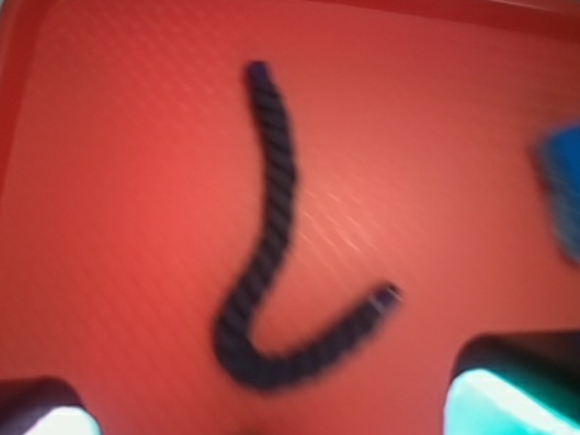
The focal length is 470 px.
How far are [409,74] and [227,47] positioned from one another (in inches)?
3.91

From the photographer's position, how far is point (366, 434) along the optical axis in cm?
23.1

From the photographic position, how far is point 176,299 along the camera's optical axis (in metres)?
0.232

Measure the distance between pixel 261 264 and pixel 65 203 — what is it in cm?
10.5

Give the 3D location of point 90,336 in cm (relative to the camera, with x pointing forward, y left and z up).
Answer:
(22.7, 9.9, -5.9)

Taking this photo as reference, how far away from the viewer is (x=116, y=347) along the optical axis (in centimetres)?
22.8

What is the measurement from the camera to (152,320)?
0.230m

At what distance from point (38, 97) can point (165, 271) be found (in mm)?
115

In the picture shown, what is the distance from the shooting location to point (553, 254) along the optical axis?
24.9 centimetres

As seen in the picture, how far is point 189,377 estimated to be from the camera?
0.228m

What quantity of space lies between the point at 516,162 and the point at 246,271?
6.19 inches

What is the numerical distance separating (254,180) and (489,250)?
0.129 meters

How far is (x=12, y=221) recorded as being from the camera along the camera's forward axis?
0.231m

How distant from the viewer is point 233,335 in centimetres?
22.4

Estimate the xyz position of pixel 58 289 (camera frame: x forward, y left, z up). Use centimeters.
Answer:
(22.9, 11.6, -3.6)

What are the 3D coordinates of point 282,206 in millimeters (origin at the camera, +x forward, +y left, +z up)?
(233, 4, 6)

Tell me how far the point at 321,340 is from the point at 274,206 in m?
0.070

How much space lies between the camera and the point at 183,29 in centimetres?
24.9
